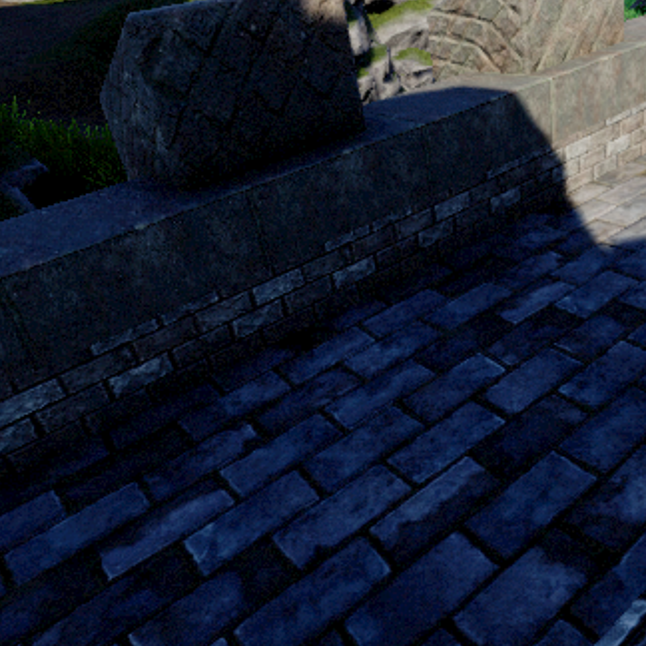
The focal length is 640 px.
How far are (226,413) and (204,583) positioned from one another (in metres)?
1.08

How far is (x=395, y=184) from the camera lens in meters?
4.33

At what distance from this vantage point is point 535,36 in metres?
4.87

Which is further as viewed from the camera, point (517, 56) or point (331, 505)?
point (517, 56)

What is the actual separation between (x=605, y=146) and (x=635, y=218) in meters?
1.05

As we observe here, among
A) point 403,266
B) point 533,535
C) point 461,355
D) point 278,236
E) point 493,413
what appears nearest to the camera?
point 533,535

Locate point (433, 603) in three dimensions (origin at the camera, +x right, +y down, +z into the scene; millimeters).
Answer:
(438, 1062, 2467)

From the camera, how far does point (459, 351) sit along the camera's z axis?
3784 millimetres

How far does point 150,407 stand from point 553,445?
2.31 metres

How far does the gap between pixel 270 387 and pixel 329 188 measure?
1301 millimetres

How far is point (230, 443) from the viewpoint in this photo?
354 centimetres

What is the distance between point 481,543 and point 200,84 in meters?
2.86

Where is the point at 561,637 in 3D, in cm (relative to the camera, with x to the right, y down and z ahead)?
(85, 110, 221)

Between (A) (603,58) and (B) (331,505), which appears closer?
(B) (331,505)

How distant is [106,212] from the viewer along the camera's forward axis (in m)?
3.87

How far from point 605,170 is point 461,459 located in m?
3.78

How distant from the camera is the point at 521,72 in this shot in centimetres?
502

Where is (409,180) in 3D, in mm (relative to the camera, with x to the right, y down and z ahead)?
(625, -1006, 4377)

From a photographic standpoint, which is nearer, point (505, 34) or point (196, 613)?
point (196, 613)

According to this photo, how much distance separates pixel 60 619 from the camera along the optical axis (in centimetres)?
287

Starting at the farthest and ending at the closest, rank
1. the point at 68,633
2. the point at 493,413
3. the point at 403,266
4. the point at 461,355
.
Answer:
the point at 403,266
the point at 461,355
the point at 493,413
the point at 68,633

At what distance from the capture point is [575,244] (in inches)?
180

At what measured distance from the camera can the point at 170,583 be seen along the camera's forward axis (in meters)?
2.90
